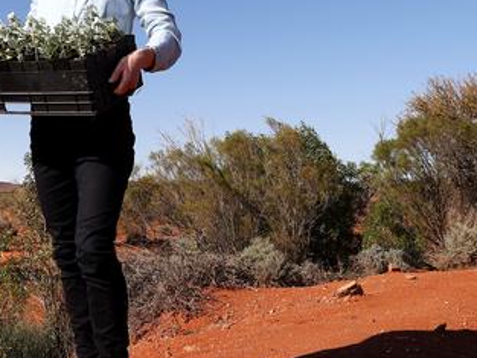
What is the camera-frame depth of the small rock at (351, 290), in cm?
600.0
